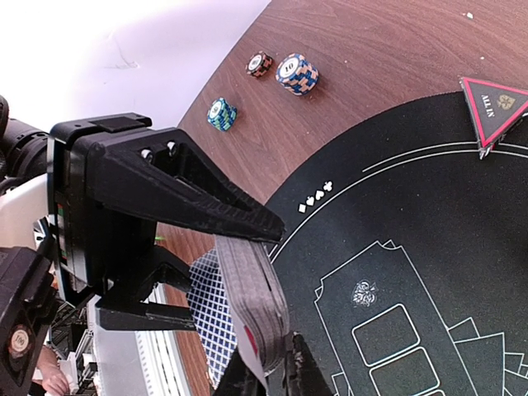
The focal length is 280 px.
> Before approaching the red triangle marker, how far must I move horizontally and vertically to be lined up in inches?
6.2 inches to the right and 3.4 inches up.
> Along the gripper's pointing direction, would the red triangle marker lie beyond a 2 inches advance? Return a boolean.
True
